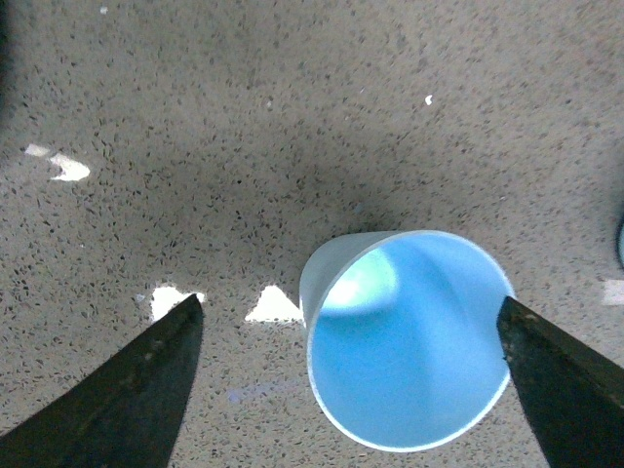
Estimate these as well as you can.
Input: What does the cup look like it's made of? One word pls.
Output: Plastic
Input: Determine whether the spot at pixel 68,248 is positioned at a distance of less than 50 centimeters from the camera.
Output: Yes.
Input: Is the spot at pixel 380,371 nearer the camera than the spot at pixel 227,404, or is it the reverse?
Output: The spot at pixel 380,371.
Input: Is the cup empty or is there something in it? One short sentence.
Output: The cup is empty.
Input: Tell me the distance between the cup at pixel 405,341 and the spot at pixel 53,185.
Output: Roughly 17.9 centimeters.
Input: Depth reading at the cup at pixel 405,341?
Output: Roughly 18.4 centimeters.
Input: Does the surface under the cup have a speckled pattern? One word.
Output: Yes
